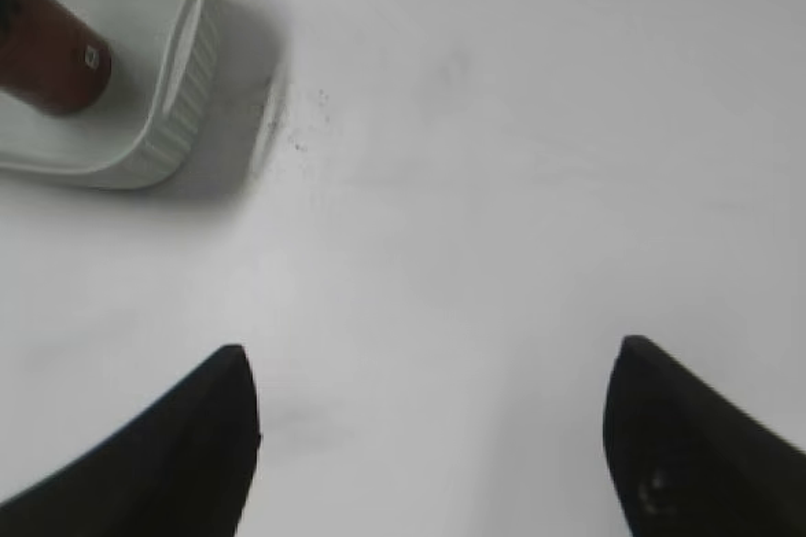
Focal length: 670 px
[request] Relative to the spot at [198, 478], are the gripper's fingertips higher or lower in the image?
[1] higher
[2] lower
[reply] [1] higher
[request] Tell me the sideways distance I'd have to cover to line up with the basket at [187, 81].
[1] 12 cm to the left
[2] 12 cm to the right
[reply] [1] 12 cm to the left
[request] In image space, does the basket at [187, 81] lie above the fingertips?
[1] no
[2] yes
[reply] [2] yes
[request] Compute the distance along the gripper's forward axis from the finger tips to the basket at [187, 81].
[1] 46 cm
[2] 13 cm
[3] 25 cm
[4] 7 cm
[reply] [3] 25 cm
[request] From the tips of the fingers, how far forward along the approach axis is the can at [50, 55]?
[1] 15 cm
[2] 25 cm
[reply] [2] 25 cm
